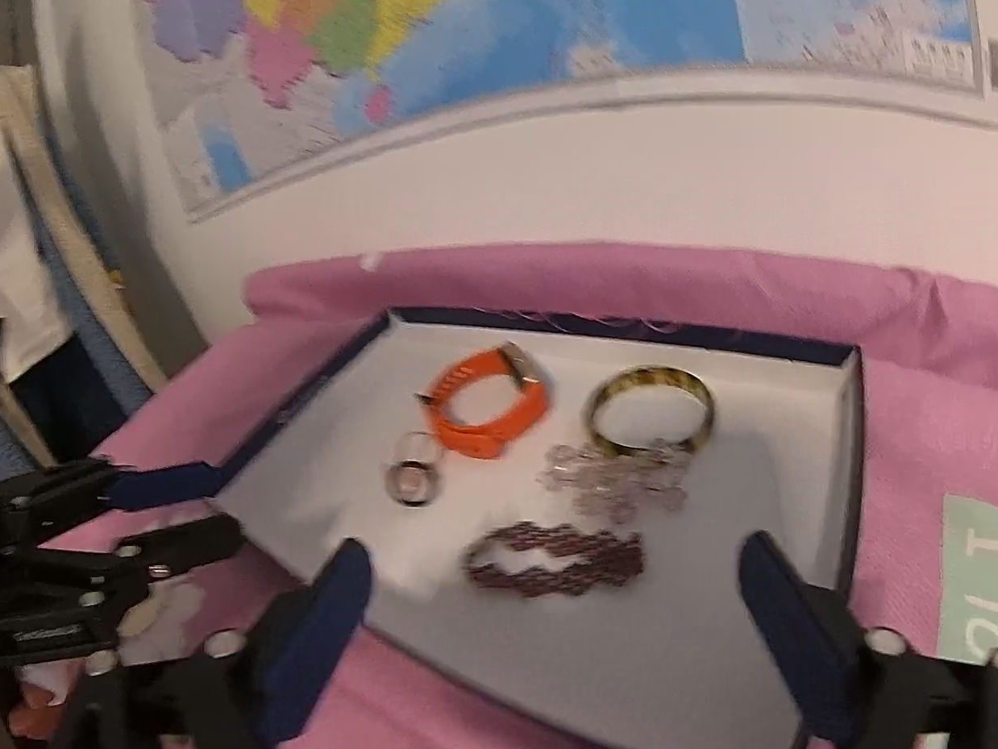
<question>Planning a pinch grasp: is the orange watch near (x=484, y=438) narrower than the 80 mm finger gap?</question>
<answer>yep</answer>
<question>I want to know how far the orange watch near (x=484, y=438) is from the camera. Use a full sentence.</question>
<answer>Seen from the camera, the orange watch near (x=484, y=438) lies at a depth of 22.5 cm.</answer>
